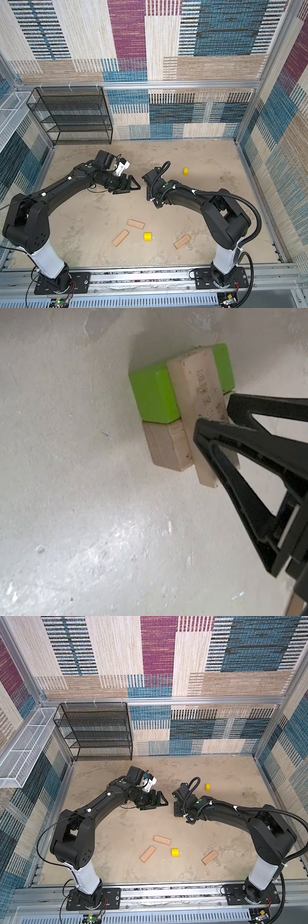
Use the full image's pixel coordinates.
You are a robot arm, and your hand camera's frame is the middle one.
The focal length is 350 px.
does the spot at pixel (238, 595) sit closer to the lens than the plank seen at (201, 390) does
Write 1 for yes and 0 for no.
0

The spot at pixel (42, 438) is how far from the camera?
7.6 in

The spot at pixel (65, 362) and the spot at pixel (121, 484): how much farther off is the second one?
1.2 in

